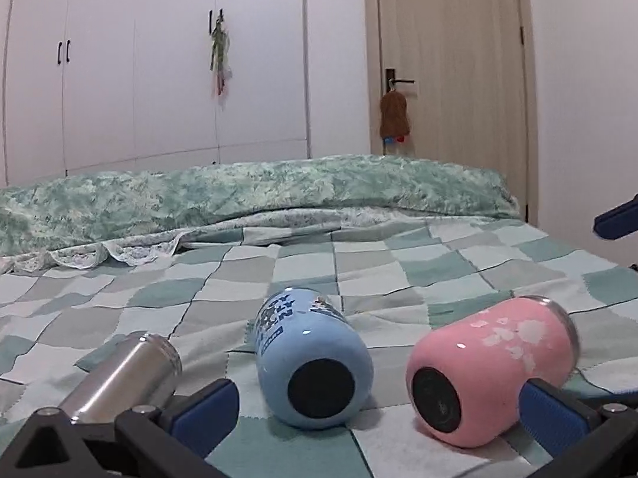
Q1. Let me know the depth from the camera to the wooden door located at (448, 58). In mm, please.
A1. I'd say 2045 mm.

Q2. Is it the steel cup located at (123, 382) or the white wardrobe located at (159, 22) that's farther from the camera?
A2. Farther: the white wardrobe

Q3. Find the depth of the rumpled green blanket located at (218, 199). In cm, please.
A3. About 90.8 cm from the camera.

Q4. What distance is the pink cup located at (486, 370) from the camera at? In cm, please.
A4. I'd say 24.9 cm.

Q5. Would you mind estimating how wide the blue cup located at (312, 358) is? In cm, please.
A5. Looks like 7.5 cm.

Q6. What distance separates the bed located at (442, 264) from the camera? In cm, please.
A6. Approximately 65.2 cm.

